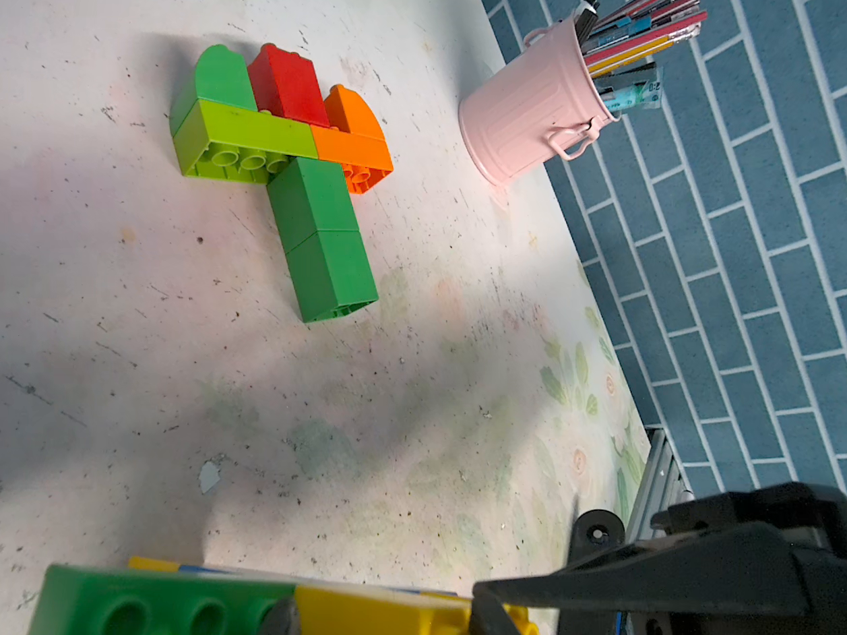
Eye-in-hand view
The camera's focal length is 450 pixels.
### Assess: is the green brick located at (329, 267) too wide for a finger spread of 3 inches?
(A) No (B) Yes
(A)

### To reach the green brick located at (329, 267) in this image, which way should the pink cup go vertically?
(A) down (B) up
(A)

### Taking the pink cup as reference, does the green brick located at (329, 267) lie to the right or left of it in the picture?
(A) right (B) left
(B)

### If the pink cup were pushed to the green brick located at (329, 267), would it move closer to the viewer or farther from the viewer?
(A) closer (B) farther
(A)

